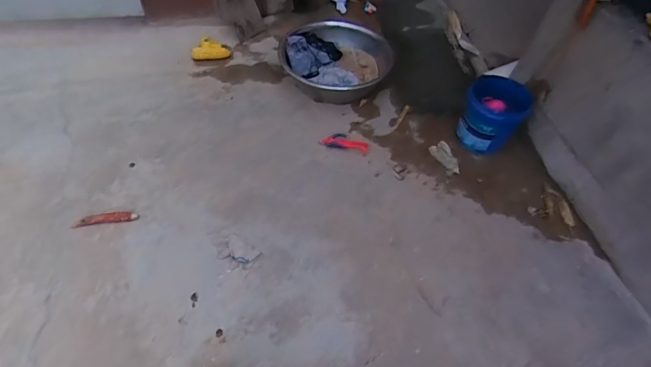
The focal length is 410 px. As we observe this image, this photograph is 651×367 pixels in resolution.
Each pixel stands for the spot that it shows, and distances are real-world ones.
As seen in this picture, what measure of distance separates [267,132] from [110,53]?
3.697ft

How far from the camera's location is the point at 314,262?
4.987 feet

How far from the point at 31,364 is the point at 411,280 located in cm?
124.3

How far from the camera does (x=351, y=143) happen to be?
1.979m

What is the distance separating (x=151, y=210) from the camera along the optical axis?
167.0 cm

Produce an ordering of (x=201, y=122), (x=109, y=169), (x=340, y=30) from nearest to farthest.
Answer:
1. (x=109, y=169)
2. (x=201, y=122)
3. (x=340, y=30)

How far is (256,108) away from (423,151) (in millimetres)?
862

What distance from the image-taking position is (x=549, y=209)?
6.004ft

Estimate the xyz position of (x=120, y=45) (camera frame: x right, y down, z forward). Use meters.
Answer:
(-1.200, -0.807, 2.424)

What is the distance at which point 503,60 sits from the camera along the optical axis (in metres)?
2.265

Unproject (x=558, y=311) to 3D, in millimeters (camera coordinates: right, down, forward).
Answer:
(865, 474, 1538)

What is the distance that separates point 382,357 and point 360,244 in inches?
15.96

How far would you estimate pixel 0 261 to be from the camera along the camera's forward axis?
1.476m

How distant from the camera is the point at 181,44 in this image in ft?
8.060

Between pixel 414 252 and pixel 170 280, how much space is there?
0.912m

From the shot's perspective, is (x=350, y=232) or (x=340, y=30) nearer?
(x=350, y=232)

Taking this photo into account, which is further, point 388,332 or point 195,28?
point 195,28

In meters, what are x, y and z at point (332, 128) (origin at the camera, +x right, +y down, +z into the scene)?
(0.034, -0.274, 2.057)

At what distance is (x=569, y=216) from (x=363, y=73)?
130.3 cm

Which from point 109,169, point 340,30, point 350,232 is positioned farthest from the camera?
point 340,30

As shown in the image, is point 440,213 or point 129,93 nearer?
point 440,213

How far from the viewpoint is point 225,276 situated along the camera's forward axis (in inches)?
57.66

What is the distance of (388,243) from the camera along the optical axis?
1.609m
